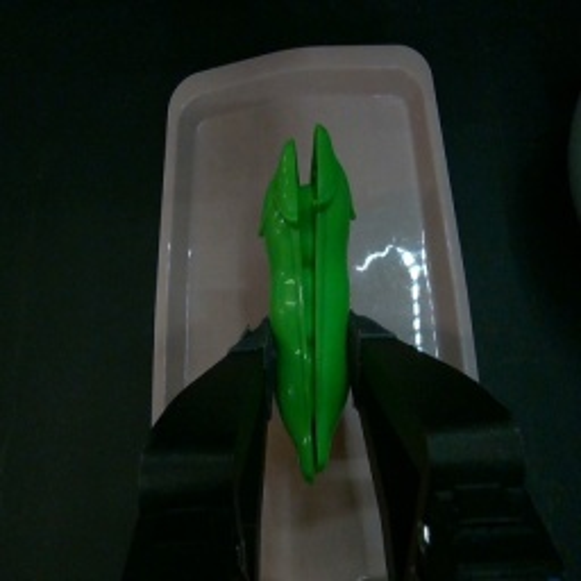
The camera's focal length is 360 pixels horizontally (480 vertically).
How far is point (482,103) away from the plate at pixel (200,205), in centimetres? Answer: 15.0
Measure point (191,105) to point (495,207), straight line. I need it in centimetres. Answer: 15.6
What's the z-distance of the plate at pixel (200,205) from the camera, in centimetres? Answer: 18.1
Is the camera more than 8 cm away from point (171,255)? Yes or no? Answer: Yes.
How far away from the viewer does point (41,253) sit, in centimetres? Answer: 18.4
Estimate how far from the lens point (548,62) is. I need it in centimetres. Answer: 18.4
